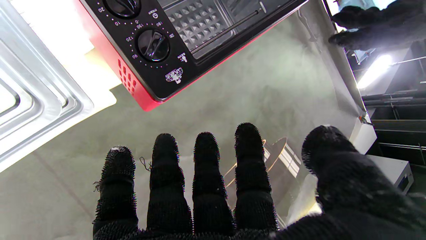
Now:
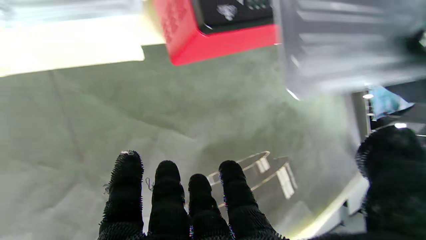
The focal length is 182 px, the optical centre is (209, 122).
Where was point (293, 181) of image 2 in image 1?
[296, 158]
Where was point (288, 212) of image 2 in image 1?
[299, 189]
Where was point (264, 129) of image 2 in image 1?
[254, 120]
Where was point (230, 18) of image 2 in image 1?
[179, 80]
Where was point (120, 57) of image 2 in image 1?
[93, 109]
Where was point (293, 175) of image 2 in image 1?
[294, 153]
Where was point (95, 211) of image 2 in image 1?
out of view
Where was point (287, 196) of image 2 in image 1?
[294, 174]
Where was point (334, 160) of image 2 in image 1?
[330, 121]
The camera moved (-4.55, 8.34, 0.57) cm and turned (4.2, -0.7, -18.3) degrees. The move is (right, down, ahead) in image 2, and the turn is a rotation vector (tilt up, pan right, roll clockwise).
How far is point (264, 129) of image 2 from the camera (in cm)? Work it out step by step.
Match in image 1: (254, 120)
Lens distortion: small
With the camera's turn undone = (254, 120) rotated by (-4.2, 0.7, 18.3) degrees = (253, 148)
Parallax in y = 148 - 129 = 19 px
Pixels from centre = 148 - 122 = 26 px
Depth = (focal length × move down - pixels from centre × move ahead) / parallax = (182 × 8.34 - 26 × 0.57) / 19 = (1517.88 - 14.82) / 19 = 1503.06 / 19 = 79.1 cm
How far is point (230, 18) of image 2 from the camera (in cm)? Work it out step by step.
Match in image 1: (179, 80)
Lens distortion: small
With the camera's turn undone = (179, 80) rotated by (-4.2, 0.7, 18.3) degrees = (194, 87)
Parallax in y = 87 - 18 = 69 px
Pixels from centre = 87 - 122 = -35 px
Depth = (focal length × move down - pixels from centre × move ahead) / parallax = (182 × 8.34 - (-35) × 0.57) / 69 = (1517.88 - (-19.95)) / 69 = 1537.83 / 69 = 22.3 cm
